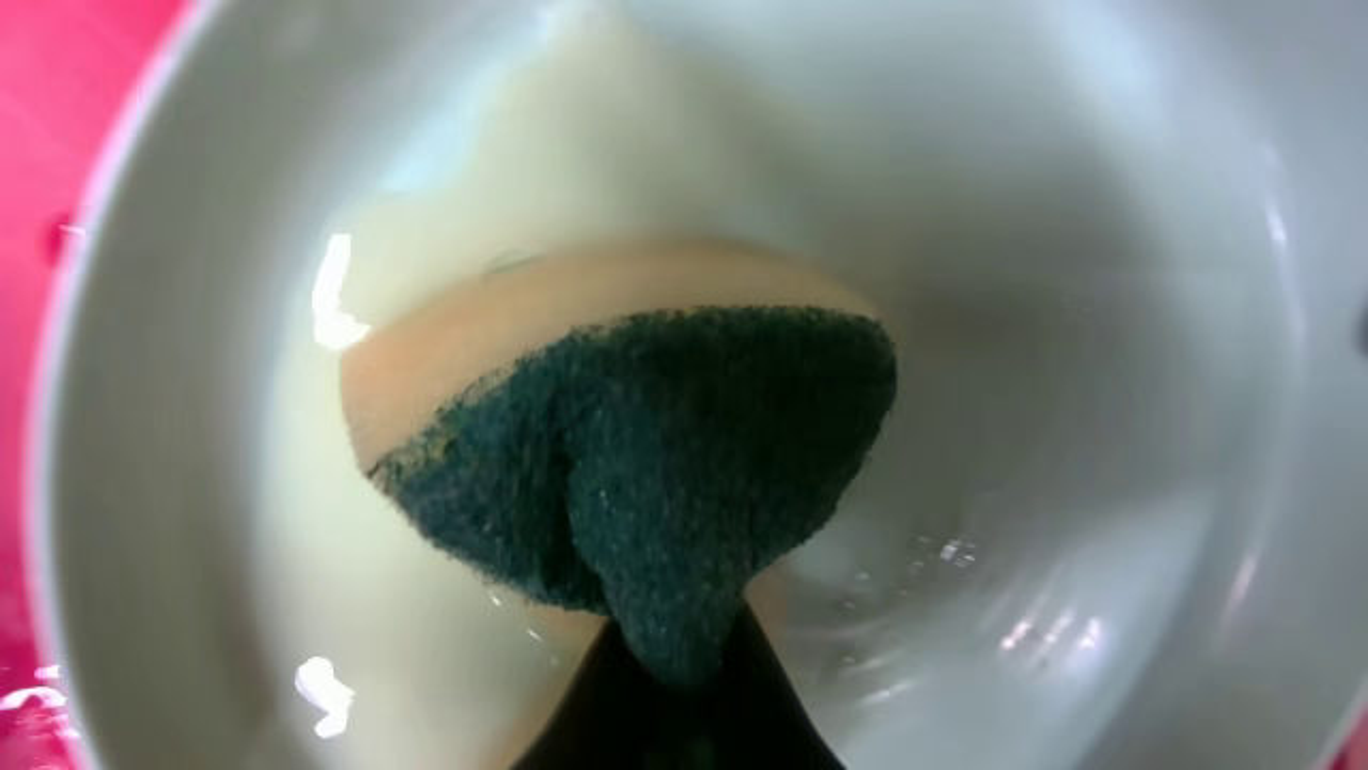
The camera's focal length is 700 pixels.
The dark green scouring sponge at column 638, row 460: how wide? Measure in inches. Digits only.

1.6

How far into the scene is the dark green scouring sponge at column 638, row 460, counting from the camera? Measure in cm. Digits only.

7.7

